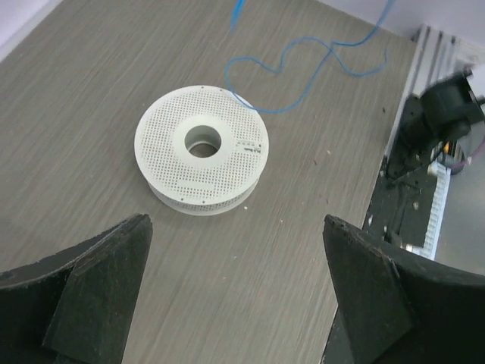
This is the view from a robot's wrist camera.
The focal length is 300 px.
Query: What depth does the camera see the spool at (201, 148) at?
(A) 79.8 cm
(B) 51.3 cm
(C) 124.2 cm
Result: (B)
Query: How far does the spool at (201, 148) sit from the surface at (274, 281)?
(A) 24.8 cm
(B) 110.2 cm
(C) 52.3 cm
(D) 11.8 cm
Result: (A)
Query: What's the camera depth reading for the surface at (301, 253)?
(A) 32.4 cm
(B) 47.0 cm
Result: (B)
